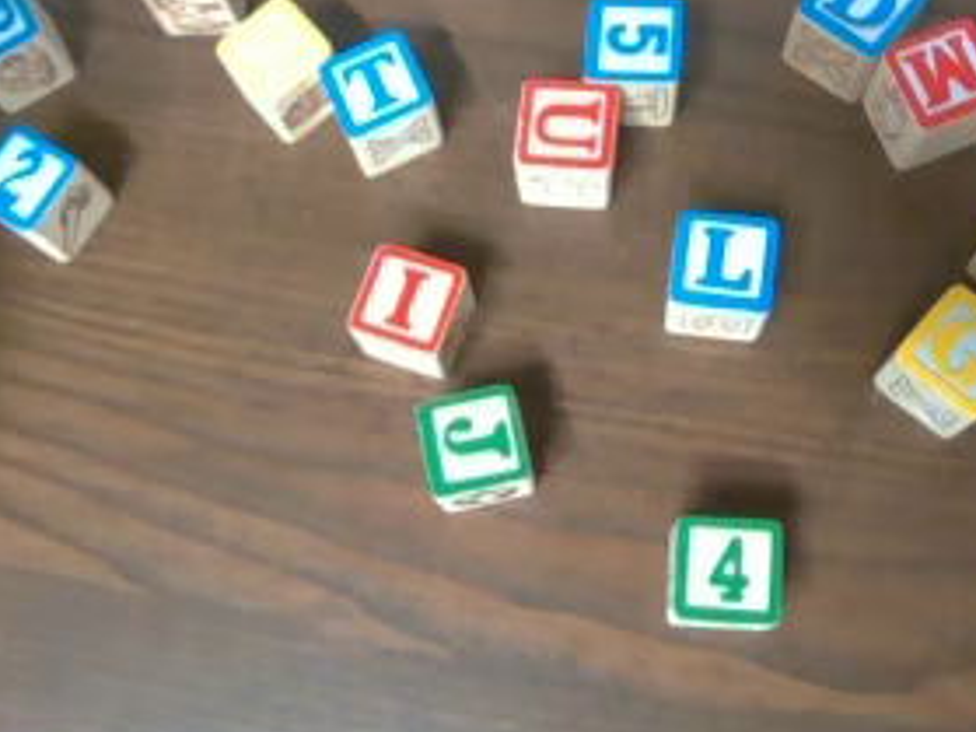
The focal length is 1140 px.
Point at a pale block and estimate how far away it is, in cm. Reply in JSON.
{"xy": [274, 50], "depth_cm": 37.2}
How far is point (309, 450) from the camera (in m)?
0.376
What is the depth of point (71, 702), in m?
0.369
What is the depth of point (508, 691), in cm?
35.3
